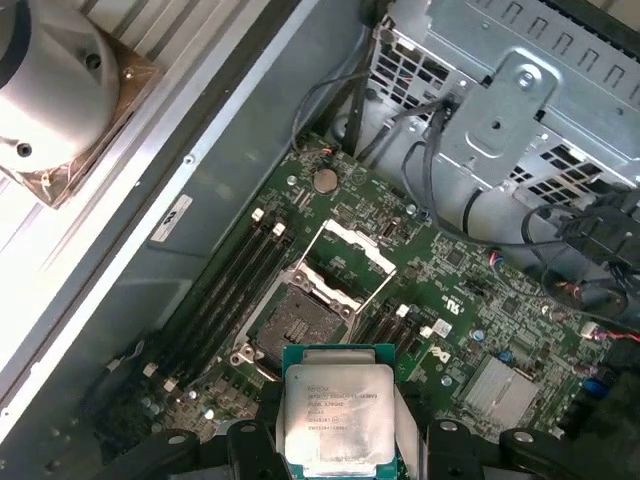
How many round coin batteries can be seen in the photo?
There is one coin battery.
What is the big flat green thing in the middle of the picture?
A computer motherboard
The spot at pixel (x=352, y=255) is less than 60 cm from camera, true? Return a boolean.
True
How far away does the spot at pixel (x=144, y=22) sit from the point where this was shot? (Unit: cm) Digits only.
36.7
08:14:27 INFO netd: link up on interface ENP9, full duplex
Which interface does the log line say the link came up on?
ENP9
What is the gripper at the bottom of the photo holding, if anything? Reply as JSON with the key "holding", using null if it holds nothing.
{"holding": "cpu"}
